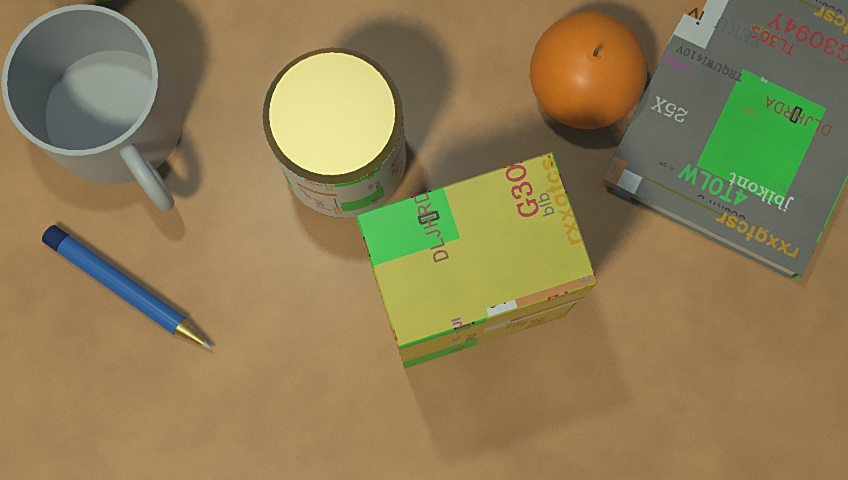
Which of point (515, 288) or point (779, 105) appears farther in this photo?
point (779, 105)

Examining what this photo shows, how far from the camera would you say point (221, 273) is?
0.794m

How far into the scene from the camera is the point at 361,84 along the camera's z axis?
699 millimetres

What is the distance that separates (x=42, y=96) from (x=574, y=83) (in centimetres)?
31.7

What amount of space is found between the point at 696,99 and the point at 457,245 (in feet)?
0.754

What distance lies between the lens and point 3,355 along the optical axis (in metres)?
0.787

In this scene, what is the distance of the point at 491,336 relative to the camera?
2.463 feet

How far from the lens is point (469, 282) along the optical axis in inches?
24.90

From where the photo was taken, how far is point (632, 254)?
79.5 cm

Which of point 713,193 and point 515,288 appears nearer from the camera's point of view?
point 515,288

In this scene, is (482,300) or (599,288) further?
(599,288)

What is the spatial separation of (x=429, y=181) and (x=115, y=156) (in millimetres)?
186

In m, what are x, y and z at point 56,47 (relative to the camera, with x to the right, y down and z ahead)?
(-0.215, -0.112, 0.777)

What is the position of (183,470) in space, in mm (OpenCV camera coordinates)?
(-140, 134, 776)

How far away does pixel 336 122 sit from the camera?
0.696 meters

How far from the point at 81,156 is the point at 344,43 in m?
0.181

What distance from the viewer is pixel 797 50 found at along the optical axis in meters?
0.795
